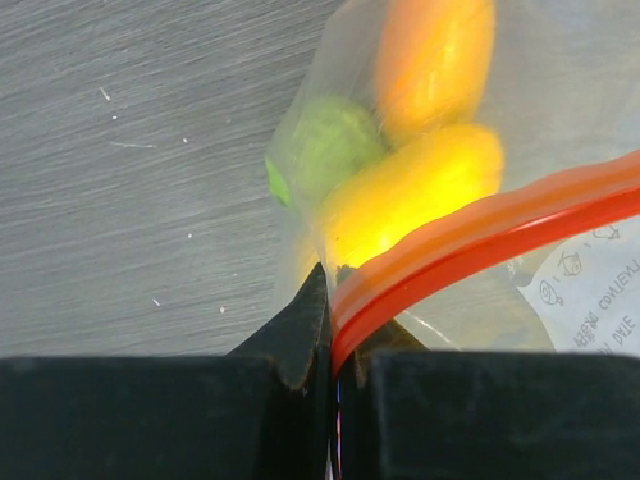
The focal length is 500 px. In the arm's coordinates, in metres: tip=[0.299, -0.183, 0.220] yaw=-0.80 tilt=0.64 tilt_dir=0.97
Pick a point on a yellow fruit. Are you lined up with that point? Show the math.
Yellow fruit: pixel (439, 22)
Going straight down, the gripper lands at: (380, 165)
Error right in the image ≈ 0.034 m
Error up in the image ≈ 0.090 m
Image right, in the arm's axes = (cos(yaw), sin(yaw)) = (cos(-0.80), sin(-0.80)) = (0.697, -0.717)
Image up, in the arm's axes = (-sin(yaw), cos(yaw)) = (0.717, 0.697)
Move = error right × image right + error up × image up = 0.034 × (0.697, -0.717) + 0.090 × (0.717, 0.697) = (0.088, 0.038) m
New position = tip + move = (0.299, -0.183) + (0.088, 0.038) = (0.387, -0.145) m
Distance to move = √(0.088² + 0.038²) = 0.096 m
Lined up (within 0.02 m)? 0.096 ≥ 0.02, so no
